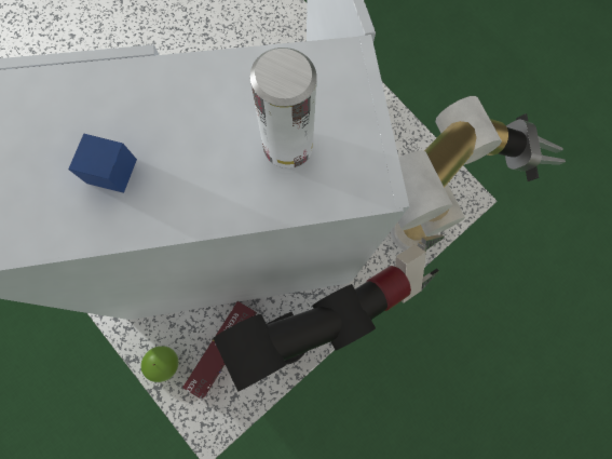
| camera-to-block at (x=103, y=163) distance (cm) | 44 |
| camera-to-can at (x=285, y=105) distance (cm) | 35 |
| camera-to-pixel (x=356, y=122) distance (cm) | 49 |
| camera-to-box at (x=212, y=358) distance (cm) | 92 |
| camera-to-pixel (x=328, y=282) distance (cm) | 93 |
| camera-to-pixel (x=211, y=94) distance (cm) | 50 |
| further back: pixel (x=406, y=245) or pixel (x=143, y=397) | pixel (x=143, y=397) |
